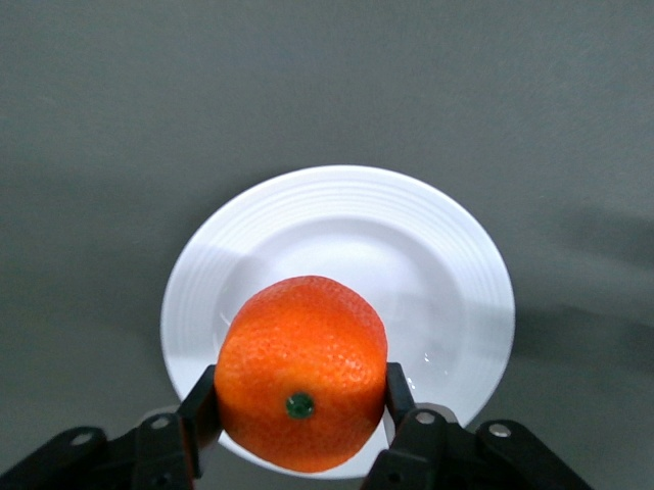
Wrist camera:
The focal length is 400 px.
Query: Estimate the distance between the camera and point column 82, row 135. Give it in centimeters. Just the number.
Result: 23.7
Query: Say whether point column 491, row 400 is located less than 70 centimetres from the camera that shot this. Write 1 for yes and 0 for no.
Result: 1
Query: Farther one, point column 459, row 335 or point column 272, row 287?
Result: point column 459, row 335
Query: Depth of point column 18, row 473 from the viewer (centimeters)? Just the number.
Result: 9.3
